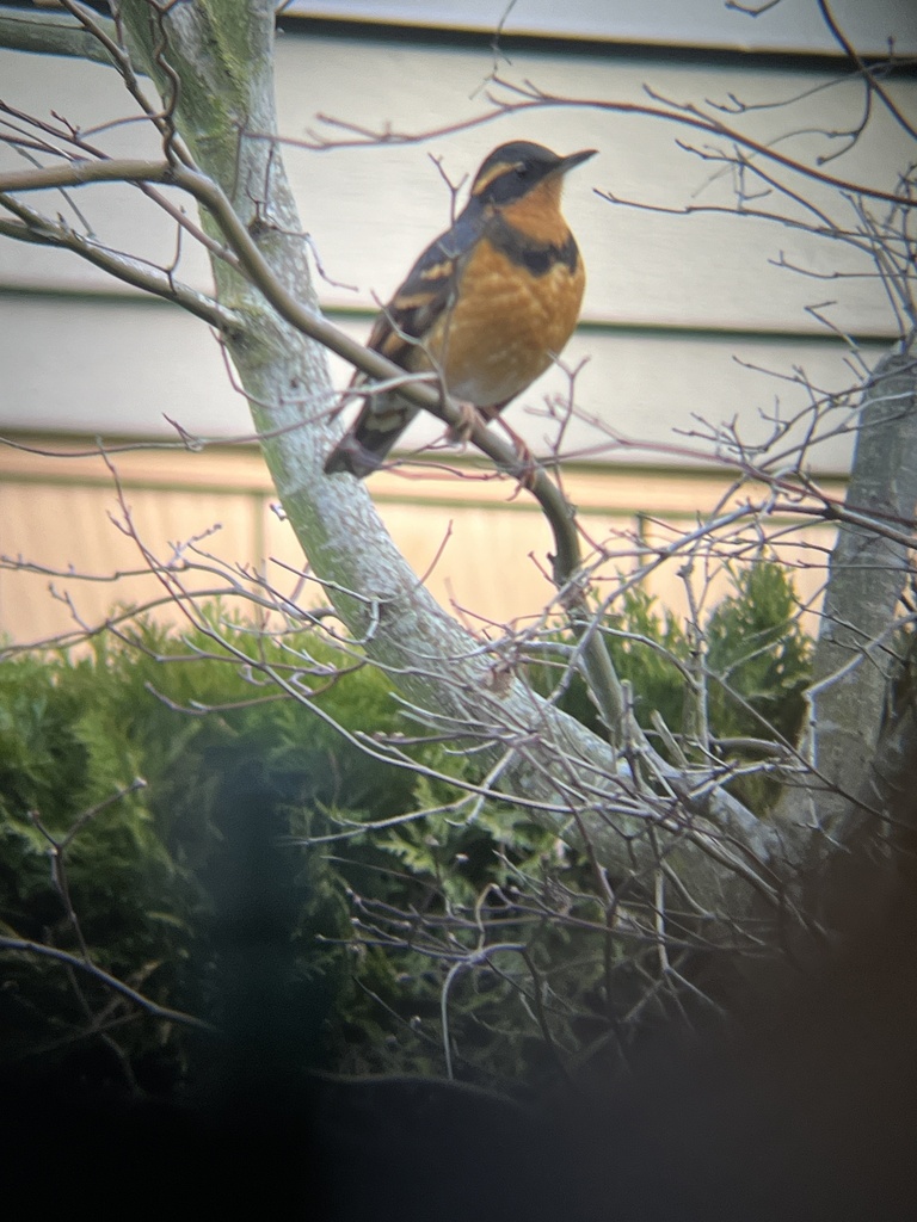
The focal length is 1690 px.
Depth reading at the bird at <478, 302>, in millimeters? 824
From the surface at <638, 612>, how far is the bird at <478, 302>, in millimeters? 205
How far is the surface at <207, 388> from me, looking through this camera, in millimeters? 1035
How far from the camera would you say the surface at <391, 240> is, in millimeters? 1032
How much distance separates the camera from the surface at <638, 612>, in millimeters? 928
